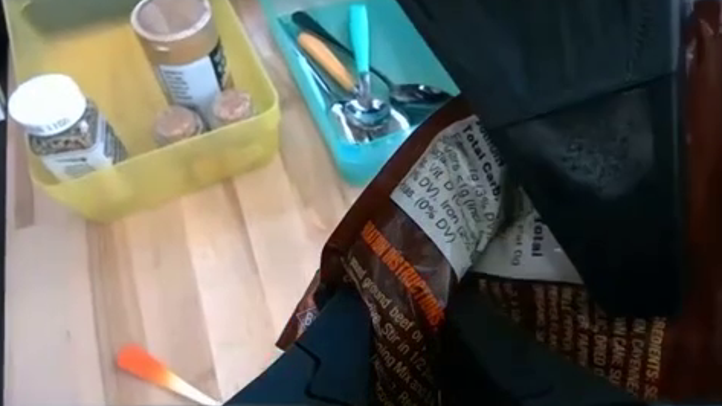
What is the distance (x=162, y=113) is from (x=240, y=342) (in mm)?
186

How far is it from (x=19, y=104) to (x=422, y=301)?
13.43 inches

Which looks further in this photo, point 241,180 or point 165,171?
point 241,180

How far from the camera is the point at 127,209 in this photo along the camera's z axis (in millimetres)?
401

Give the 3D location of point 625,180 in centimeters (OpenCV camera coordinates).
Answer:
(4.2, -0.4, 7.9)

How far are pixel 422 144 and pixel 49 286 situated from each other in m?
0.38

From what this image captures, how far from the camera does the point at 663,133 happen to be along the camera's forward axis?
0.07 meters

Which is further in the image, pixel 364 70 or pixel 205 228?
pixel 364 70

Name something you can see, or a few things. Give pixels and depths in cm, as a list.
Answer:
- brown snack packet (444, 200): 9.8 cm

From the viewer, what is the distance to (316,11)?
538mm

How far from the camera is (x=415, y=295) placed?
91mm

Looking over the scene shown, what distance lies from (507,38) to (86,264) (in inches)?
15.33

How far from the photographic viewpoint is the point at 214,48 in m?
0.39

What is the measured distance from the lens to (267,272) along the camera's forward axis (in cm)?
38.0

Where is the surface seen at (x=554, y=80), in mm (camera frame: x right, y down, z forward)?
(31, -20, 81)

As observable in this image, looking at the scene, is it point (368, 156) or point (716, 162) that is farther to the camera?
point (368, 156)

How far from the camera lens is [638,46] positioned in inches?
2.94

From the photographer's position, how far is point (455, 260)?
97 millimetres
